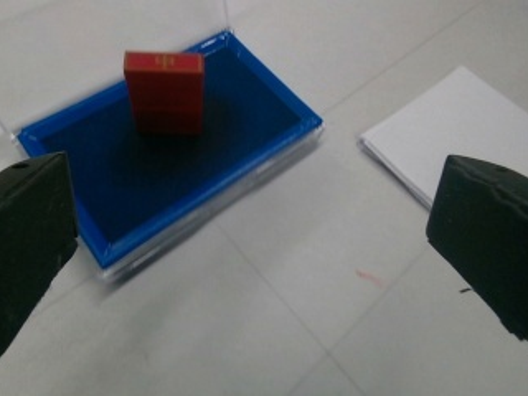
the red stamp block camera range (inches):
6.0
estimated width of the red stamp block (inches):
1.3
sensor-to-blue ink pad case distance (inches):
6.7
